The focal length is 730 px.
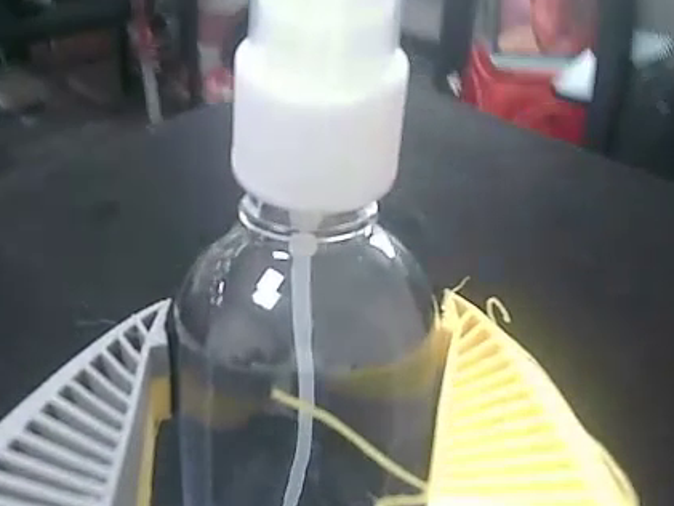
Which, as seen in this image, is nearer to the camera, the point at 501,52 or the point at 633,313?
the point at 633,313

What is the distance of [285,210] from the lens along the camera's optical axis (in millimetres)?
99

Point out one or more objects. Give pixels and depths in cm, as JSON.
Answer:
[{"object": "capped bottle", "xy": [303, 381], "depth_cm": 10.5}]

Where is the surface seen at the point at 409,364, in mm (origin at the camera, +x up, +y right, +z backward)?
(-16, 10, -109)

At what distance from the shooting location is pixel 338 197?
0.10m

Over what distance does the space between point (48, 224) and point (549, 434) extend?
28.6 centimetres

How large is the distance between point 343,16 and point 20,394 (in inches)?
8.54

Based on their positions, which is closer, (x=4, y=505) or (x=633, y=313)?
(x=4, y=505)

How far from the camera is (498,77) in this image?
125.0 centimetres

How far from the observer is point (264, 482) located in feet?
0.37

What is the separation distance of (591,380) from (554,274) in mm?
60

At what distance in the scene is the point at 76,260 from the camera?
31.3cm

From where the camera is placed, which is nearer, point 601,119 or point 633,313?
point 633,313

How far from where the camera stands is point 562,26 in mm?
1245

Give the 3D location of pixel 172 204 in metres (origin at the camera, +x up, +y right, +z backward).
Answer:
(0.024, -0.082, -0.356)

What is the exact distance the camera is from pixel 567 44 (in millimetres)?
1255

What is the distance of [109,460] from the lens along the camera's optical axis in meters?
0.09
